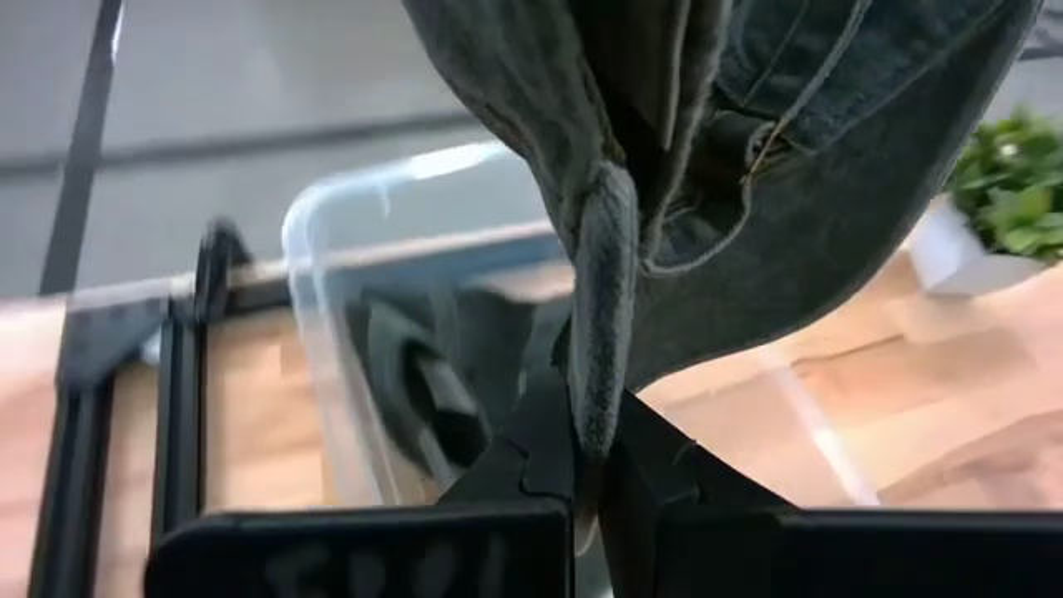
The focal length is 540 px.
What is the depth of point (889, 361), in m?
0.421
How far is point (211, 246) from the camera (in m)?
0.387
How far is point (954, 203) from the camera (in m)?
0.425
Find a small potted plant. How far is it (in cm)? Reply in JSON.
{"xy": [984, 230], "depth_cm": 40.6}
